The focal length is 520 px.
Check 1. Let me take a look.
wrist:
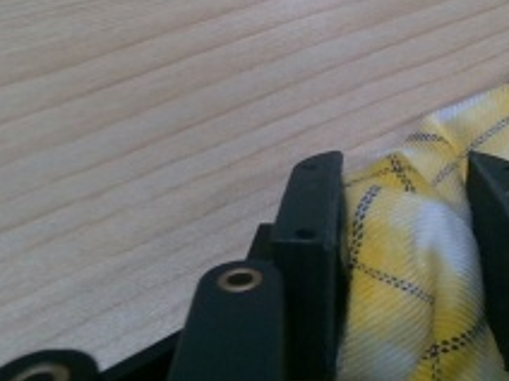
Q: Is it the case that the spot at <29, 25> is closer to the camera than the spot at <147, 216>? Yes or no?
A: no
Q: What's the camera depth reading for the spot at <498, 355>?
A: ~7.4 cm
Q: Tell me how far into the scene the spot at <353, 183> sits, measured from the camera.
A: ~8.7 cm
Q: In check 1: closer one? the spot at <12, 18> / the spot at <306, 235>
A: the spot at <306, 235>
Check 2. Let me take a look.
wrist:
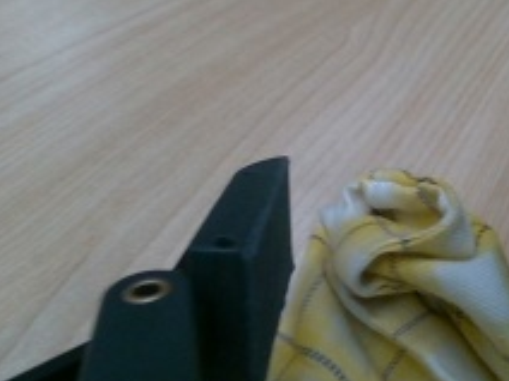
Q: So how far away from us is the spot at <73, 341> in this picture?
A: ~17.1 cm
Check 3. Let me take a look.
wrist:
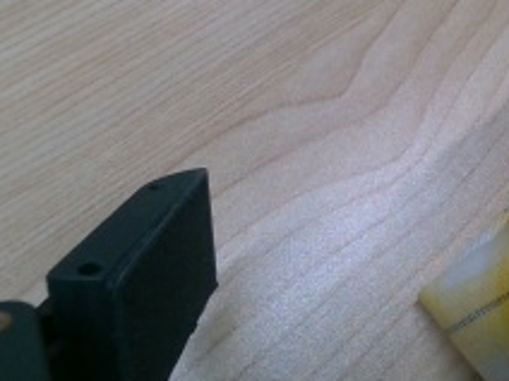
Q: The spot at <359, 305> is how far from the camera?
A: ~11.9 cm
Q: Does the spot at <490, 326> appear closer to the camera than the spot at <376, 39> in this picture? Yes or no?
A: yes
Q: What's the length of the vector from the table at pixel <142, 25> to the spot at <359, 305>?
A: ~10.2 cm
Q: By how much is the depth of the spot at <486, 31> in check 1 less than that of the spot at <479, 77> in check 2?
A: 10.2 cm
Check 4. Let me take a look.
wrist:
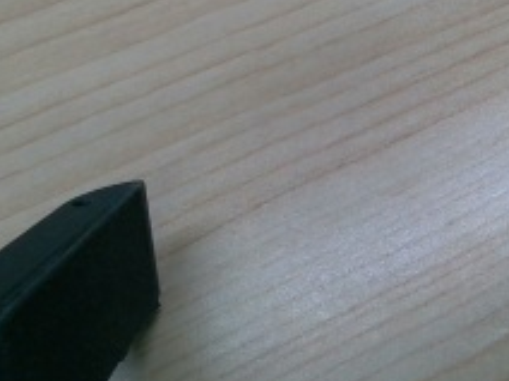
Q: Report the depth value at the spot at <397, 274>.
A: ~9.6 cm
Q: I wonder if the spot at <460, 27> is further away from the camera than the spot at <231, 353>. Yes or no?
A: yes
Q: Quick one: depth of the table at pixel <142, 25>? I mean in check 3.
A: ~15.8 cm
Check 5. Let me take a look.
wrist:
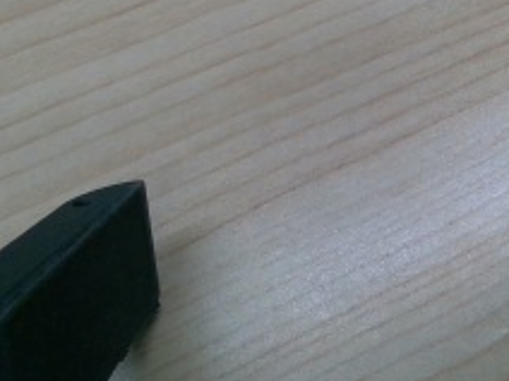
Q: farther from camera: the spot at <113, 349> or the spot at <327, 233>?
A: the spot at <327, 233>
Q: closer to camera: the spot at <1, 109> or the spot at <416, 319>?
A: the spot at <416, 319>
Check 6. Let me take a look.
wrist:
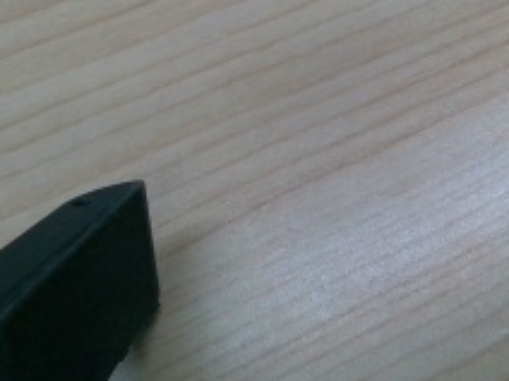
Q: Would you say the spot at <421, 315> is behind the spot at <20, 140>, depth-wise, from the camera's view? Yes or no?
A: no
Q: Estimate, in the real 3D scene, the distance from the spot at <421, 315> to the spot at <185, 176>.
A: ~5.5 cm
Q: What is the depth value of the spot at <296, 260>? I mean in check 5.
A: ~10.1 cm
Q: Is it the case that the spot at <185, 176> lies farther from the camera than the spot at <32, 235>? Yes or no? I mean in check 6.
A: yes
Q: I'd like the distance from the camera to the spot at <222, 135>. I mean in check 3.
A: ~14.1 cm
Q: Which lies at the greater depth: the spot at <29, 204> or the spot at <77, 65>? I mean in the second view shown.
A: the spot at <77, 65>
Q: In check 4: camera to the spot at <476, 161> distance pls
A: ~10.2 cm
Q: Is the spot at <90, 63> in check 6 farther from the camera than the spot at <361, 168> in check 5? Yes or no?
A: yes
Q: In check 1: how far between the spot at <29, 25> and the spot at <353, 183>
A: ~10.0 cm
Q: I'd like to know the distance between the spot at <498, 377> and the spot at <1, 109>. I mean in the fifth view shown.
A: ~11.8 cm
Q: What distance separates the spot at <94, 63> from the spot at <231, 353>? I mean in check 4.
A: ~7.4 cm
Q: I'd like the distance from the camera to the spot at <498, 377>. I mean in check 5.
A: ~8.5 cm
